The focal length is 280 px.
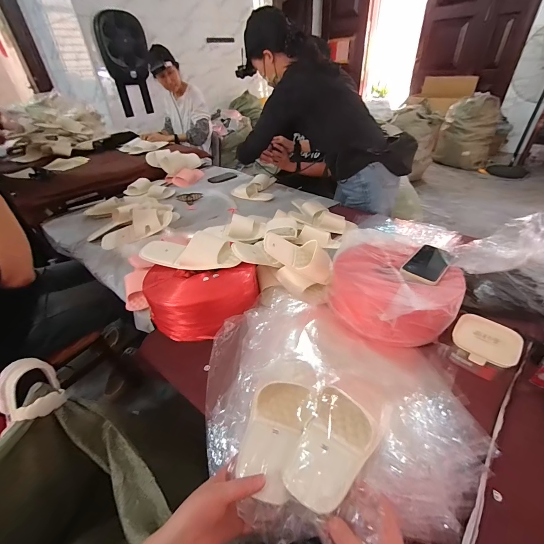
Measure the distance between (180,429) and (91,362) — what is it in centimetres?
46.5

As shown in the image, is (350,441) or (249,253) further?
(249,253)

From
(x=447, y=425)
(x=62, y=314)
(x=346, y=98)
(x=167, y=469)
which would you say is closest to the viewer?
(x=447, y=425)

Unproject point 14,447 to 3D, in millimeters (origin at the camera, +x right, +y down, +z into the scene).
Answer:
(-483, 328, 528)

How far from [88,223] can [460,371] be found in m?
1.37

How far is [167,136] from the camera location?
2.16 metres

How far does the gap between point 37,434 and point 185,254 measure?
473 mm

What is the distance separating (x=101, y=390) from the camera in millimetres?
1318

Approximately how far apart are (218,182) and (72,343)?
1071mm

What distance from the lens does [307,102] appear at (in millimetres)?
1383

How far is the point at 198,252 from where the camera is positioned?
2.385 ft

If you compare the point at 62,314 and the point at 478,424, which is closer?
the point at 478,424

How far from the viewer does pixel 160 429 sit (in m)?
1.22

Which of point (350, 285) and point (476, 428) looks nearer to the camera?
point (476, 428)

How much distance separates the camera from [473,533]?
387mm

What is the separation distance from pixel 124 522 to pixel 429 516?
52.5cm

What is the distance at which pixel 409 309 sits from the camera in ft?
1.79

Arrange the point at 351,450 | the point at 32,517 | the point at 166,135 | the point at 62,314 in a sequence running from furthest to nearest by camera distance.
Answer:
the point at 166,135, the point at 62,314, the point at 32,517, the point at 351,450

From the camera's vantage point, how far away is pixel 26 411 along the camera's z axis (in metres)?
0.56

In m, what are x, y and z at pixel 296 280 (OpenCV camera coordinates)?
(0.066, 0.024, 0.757)

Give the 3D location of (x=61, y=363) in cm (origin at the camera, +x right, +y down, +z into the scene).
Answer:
(-76.3, 33.4, 102.2)

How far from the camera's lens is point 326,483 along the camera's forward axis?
0.35m

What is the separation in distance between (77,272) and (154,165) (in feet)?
2.46
